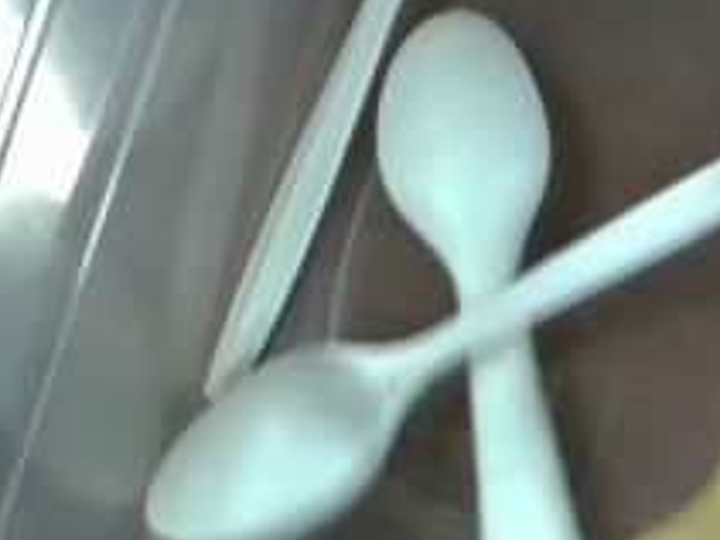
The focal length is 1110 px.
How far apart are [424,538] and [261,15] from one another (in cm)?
12.2

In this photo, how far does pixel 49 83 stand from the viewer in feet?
0.90

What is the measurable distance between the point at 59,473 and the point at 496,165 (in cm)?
12.4

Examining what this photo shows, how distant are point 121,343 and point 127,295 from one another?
1.2cm

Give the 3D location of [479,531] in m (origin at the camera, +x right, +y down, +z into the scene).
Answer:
(0.022, 0.051, 0.236)

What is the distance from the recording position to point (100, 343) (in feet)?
0.86

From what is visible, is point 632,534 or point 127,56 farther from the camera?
point 127,56

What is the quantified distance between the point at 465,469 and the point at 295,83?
0.09 m

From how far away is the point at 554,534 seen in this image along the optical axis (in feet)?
0.76

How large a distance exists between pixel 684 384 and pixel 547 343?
0.082ft

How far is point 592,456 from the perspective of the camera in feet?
0.77

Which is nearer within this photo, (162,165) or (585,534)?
(585,534)

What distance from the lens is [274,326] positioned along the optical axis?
0.25m

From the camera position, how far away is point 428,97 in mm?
241

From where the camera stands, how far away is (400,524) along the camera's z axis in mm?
243

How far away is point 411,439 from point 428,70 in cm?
7.7

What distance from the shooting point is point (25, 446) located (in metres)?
0.27

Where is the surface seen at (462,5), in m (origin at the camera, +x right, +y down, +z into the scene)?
(0.021, -0.058, 0.250)

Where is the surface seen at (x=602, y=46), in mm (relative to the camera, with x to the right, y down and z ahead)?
(48, -46, 243)

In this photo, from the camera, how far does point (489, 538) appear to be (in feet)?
0.77
